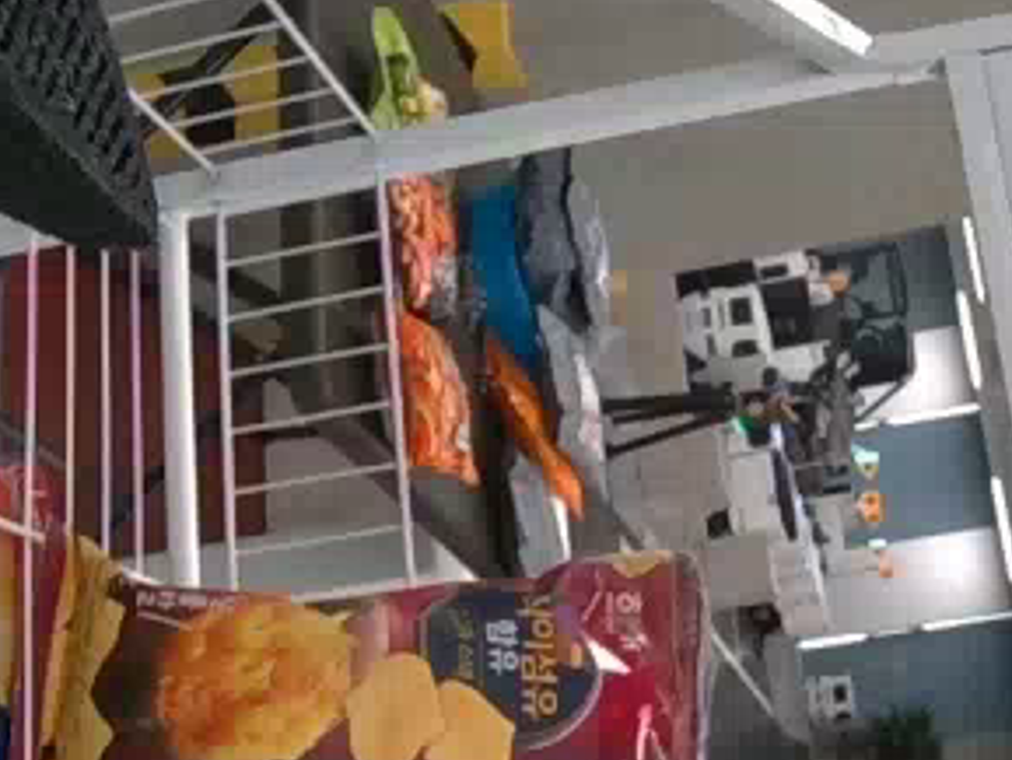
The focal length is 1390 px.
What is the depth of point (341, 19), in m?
1.46
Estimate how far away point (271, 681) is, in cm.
46.8
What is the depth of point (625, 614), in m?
0.54
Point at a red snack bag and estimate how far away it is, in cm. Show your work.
Location: (446, 754)
Edge pixels: (99, 754), (702, 754)
Size in the image = 702 - 99 = 603 px
True size ≈ 21.5 cm
Depth = focal length · true size / size in the image = 1390 · 21.5 / 603 = 49.6 cm
